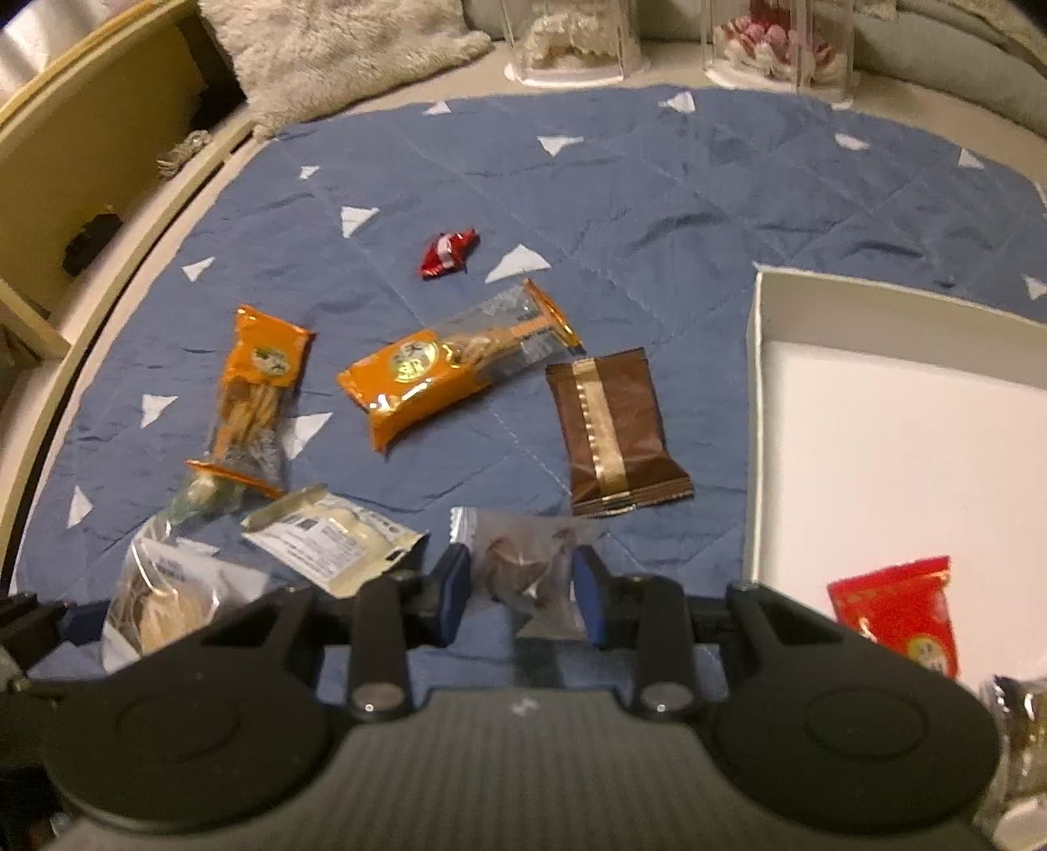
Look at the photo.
The image puts the white shallow box at (900, 409) at a depth of 20.6 cm.
As the crow flies, the brown packet at (623, 468) to the white shallow box at (900, 409) is 16.3 cm.
In reality, the brown packet at (623, 468) is 4.7 cm wide.
The vector from the fluffy white cushion at (303, 57) to the orange pack at (267, 359) has a length of 49.1 cm.
